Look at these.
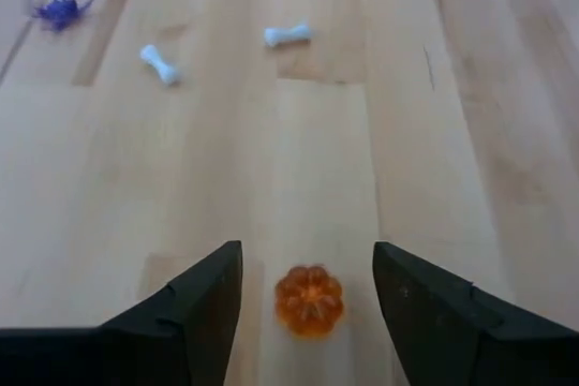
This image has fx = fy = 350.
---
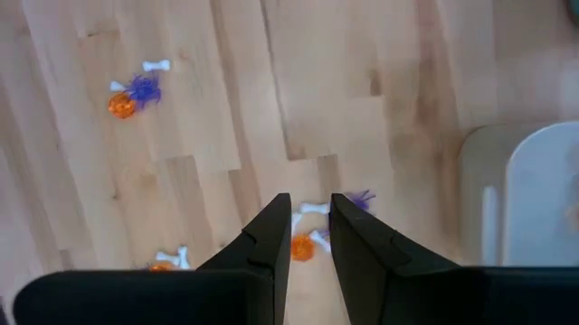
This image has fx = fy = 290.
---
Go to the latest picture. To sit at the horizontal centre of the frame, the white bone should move right.
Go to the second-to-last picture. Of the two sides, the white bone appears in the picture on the left.
